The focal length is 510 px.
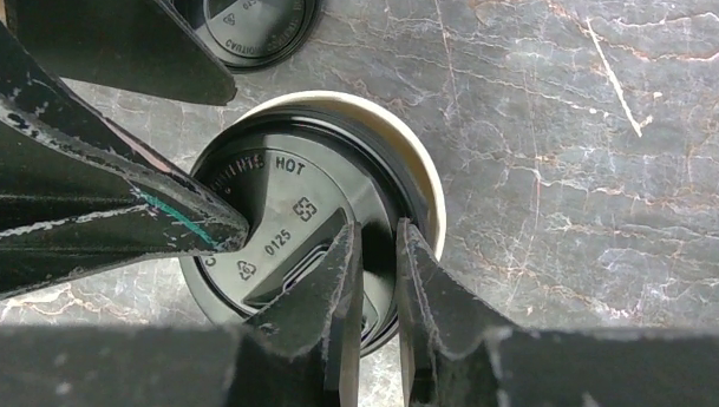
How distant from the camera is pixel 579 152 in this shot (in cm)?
26.7

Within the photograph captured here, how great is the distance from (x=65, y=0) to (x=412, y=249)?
0.469 feet

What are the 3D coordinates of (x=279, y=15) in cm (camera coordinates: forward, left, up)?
(28.6, 4.5, 10.6)

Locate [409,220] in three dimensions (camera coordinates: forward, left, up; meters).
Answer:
(0.151, -0.015, -0.005)

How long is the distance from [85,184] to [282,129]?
57 millimetres

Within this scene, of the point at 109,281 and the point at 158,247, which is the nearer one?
the point at 158,247

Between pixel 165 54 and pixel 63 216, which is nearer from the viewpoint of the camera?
pixel 63 216

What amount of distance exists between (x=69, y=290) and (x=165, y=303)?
0.06 m

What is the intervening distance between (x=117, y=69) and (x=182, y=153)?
0.368 feet

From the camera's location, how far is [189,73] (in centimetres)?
20.1

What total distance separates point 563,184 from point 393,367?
0.14 meters

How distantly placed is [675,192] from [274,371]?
278mm

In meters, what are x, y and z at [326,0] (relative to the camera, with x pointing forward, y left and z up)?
(0.287, 0.019, 0.116)

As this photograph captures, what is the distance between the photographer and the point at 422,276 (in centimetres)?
10.3

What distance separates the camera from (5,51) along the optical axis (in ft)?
0.33

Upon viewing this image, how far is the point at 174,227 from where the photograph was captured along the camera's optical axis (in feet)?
0.49

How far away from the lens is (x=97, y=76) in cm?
19.2

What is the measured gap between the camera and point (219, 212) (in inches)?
5.96

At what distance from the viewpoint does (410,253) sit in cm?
11.9

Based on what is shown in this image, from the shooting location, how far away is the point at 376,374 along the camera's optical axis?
286 mm

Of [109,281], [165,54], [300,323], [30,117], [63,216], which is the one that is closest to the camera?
[300,323]

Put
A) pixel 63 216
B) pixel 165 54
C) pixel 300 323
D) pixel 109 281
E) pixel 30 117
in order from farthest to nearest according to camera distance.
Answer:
pixel 109 281, pixel 165 54, pixel 63 216, pixel 30 117, pixel 300 323

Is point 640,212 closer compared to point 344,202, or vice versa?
point 344,202
